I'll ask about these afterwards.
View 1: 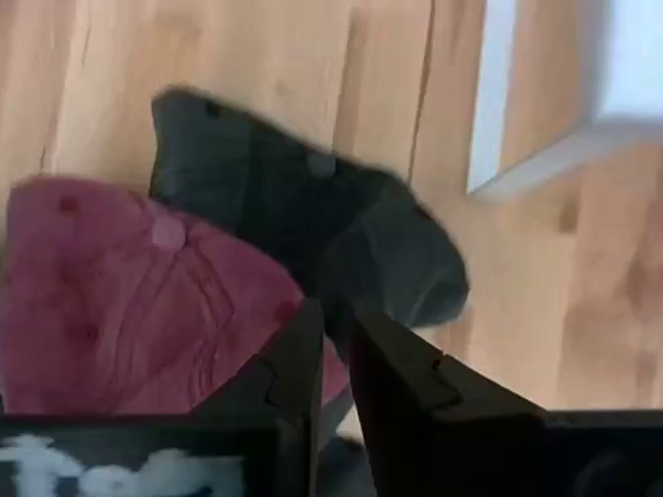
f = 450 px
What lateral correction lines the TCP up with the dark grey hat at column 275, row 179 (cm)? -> Probably 2.3 centimetres to the left.
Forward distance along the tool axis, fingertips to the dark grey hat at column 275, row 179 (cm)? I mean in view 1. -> Around 12.2 centimetres to go.
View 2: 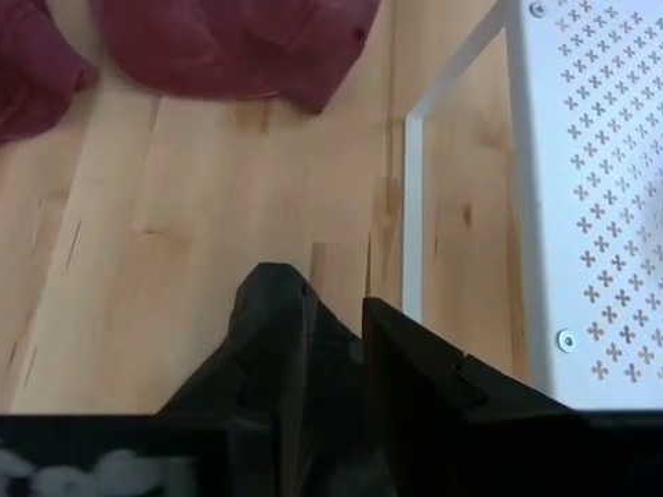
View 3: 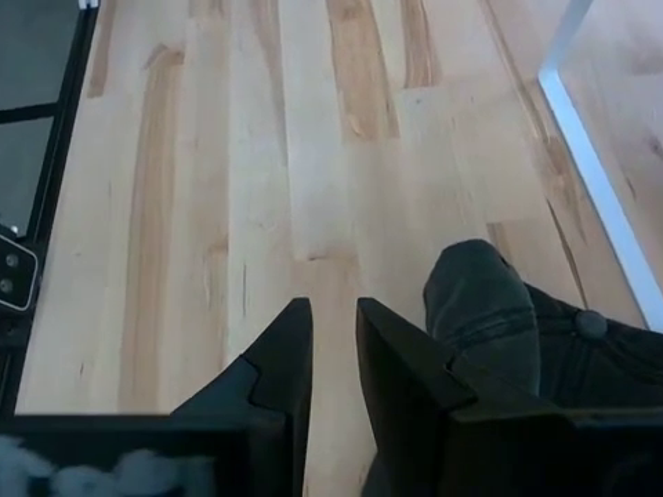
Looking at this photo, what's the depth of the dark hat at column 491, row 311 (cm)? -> 22.4 centimetres.
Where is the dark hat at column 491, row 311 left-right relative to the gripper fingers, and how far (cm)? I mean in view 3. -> It comes to 8.4 centimetres to the right.
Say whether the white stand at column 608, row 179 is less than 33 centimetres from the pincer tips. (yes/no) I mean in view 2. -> Yes.
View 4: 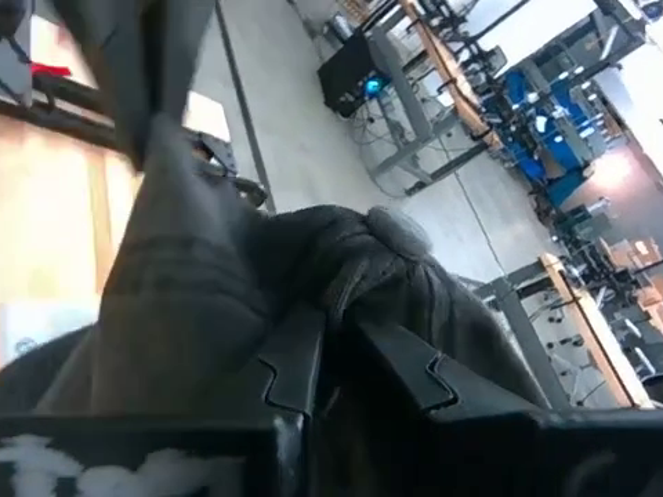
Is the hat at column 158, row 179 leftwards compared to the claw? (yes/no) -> Yes.
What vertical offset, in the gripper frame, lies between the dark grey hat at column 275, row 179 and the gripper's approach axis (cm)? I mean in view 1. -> Approximately 0.8 centimetres up.
